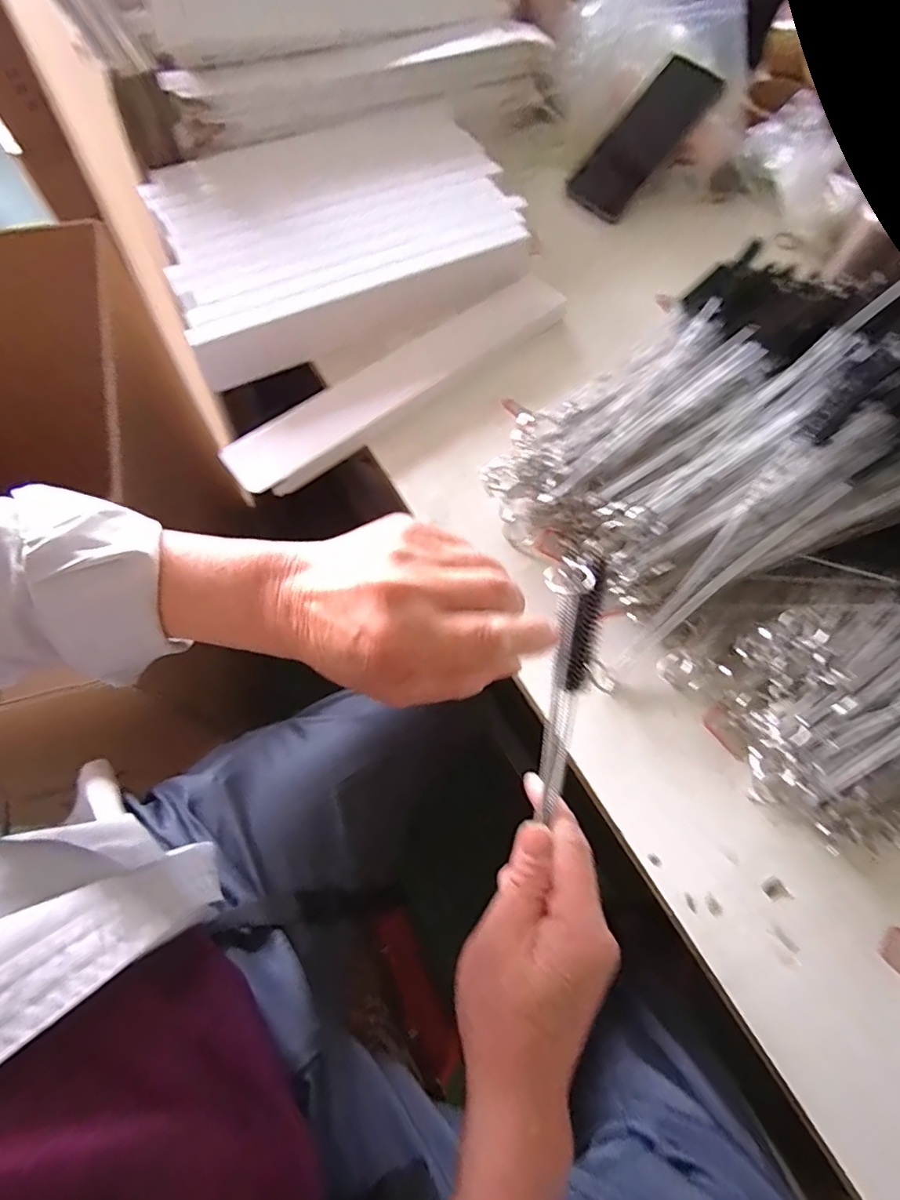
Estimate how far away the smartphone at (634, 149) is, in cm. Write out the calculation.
Edge pixels: (705, 67), (584, 209)
Physical span parallel to the image plane ~ 19.4 cm
Span in the image = sqrt((705 - 584)**2 + (209 - 67)**2) = 187 px
Focal length ~ 540 px
Depth = focal length * physical span / span in the image = 540 * 19.4 / 187 = 56.0 cm
